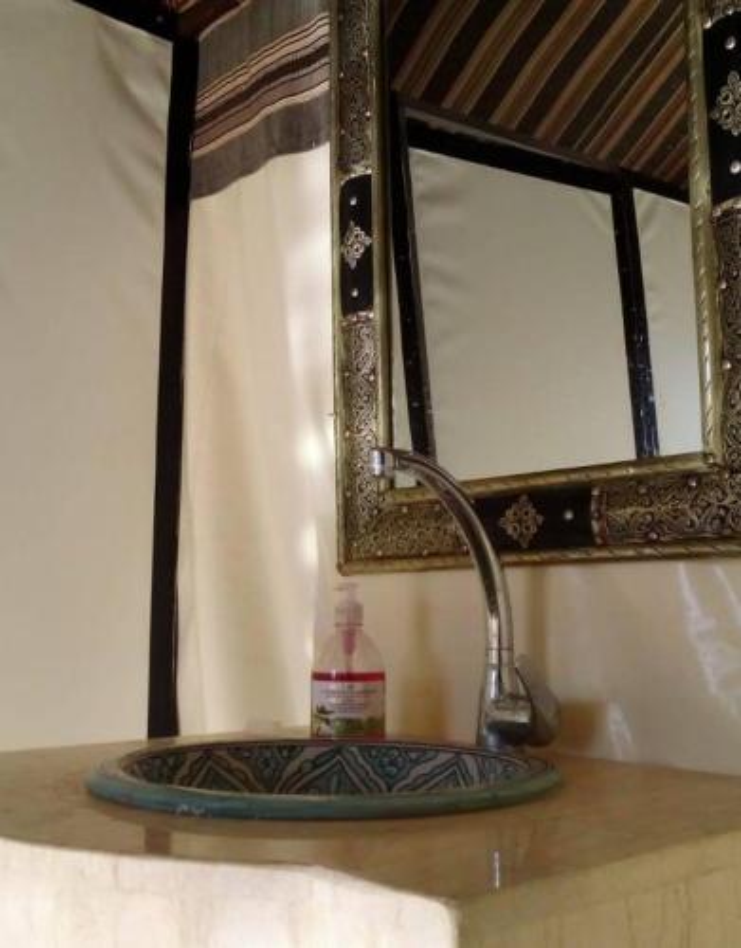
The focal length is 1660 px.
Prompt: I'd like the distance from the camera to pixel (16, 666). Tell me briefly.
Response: The distance from the camera to pixel (16, 666) is 81.3 inches.

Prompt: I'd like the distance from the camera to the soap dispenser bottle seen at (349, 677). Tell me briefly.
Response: The distance from the camera to the soap dispenser bottle seen at (349, 677) is 68.5 inches.

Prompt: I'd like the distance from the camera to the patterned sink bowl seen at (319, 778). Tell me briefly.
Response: The distance from the camera to the patterned sink bowl seen at (319, 778) is 66.5 inches.

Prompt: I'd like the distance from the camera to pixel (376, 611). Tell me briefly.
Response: The distance from the camera to pixel (376, 611) is 75.4 inches.

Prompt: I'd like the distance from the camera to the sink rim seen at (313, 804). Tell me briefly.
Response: The distance from the camera to the sink rim seen at (313, 804) is 53.0 inches.

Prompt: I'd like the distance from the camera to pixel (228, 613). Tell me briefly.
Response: The distance from the camera to pixel (228, 613) is 84.7 inches.

